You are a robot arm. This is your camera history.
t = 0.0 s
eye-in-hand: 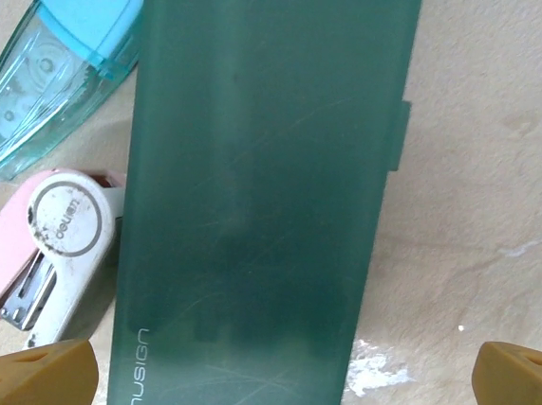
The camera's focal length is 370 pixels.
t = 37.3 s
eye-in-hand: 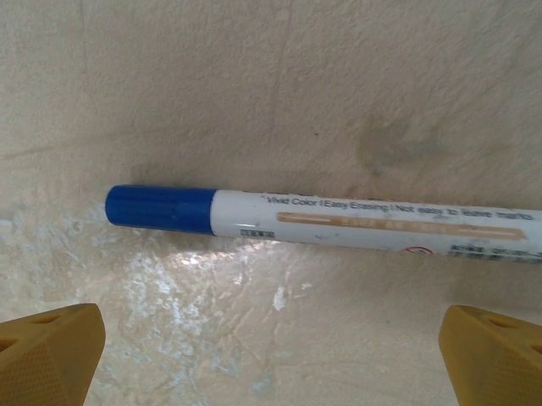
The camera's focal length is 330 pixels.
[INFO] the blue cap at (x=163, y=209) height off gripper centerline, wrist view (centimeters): 3 up
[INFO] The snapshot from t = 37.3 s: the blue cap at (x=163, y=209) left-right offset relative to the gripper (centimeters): 3 left
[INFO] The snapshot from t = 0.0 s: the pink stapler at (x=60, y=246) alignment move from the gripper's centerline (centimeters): 6 left, 2 up
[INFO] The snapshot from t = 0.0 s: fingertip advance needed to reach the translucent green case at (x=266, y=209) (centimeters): 2
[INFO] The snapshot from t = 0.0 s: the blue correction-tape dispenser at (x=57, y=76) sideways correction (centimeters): 7 left
